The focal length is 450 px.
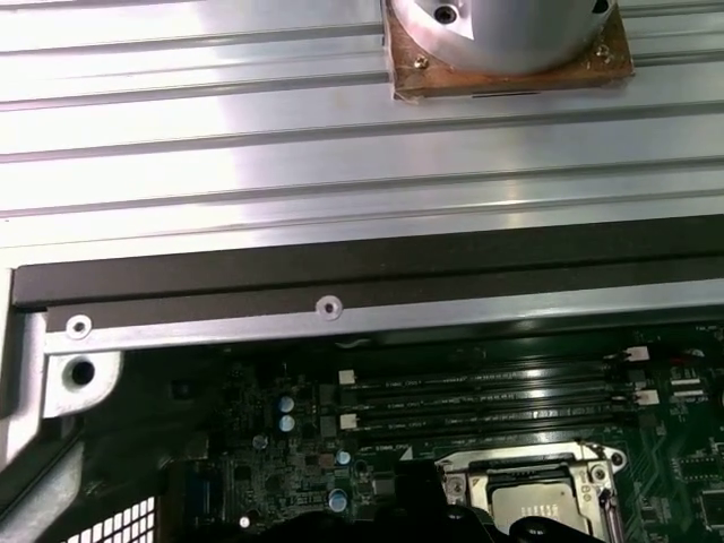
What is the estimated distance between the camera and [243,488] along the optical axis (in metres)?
0.22

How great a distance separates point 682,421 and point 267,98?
0.30 meters

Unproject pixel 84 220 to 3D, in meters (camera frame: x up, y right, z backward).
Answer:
(0.035, -0.172, -0.274)

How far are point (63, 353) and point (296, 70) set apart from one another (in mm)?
261

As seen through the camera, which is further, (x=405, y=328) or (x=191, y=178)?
(x=191, y=178)

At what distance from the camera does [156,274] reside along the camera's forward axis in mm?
89

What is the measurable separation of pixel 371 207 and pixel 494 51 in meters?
0.12

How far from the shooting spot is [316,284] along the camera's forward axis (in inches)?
3.53

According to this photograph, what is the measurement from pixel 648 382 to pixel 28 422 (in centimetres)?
25.4

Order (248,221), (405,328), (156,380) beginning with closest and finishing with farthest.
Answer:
(405,328) < (156,380) < (248,221)

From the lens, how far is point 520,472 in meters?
0.21

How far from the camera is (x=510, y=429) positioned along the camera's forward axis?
0.22 meters

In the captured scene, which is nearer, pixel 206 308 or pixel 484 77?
pixel 206 308

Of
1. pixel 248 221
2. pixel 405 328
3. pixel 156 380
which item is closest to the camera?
pixel 405 328

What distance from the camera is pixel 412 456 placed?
22.1cm

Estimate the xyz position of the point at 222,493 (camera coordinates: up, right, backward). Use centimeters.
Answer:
(-10.6, -6.8, -21.7)

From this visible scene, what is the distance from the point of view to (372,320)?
0.09 metres

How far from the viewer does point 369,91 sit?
0.29 meters

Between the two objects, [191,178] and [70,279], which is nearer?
[70,279]

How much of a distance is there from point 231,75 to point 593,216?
9.90 inches

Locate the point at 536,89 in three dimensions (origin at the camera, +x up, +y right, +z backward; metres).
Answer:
(0.122, 0.114, -0.290)

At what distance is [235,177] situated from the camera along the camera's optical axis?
28.0cm

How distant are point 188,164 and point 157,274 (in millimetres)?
216
